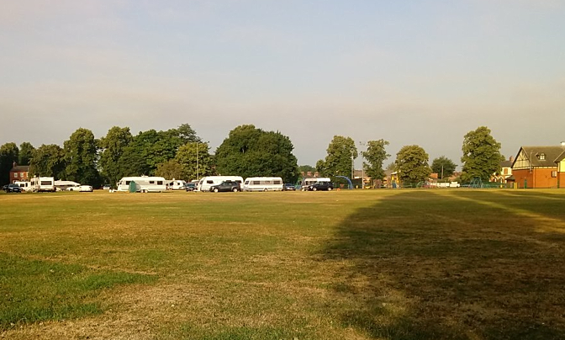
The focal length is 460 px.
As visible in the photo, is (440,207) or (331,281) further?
(440,207)

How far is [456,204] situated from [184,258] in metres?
27.6

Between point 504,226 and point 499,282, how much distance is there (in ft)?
36.2

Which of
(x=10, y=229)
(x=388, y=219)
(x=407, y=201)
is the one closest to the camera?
(x=10, y=229)

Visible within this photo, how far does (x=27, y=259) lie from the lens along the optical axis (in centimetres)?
1107

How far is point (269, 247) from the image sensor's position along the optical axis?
13.4m

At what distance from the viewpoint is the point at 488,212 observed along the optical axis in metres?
26.0

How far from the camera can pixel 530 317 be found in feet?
21.1

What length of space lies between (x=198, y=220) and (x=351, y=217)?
769cm

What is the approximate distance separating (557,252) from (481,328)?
767 cm

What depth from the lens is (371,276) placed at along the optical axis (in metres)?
9.34

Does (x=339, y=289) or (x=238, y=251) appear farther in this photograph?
(x=238, y=251)

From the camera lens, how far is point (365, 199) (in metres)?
44.2

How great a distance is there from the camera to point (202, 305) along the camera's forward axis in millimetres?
7120

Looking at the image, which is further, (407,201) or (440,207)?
(407,201)

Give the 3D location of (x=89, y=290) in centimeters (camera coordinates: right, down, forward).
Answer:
(-341, 213, 815)

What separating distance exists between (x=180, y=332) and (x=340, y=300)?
2.77 meters

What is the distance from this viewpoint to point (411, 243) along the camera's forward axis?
46.0 ft

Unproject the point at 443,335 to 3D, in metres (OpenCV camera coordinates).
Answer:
(2.02, 2.08, 5.76)

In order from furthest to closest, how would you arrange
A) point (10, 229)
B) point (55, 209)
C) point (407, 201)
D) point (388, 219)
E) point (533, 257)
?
point (407, 201), point (55, 209), point (388, 219), point (10, 229), point (533, 257)

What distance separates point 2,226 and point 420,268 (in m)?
17.0

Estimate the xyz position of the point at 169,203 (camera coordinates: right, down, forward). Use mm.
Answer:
(-9414, 2773, 38375)

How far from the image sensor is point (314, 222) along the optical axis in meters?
20.8
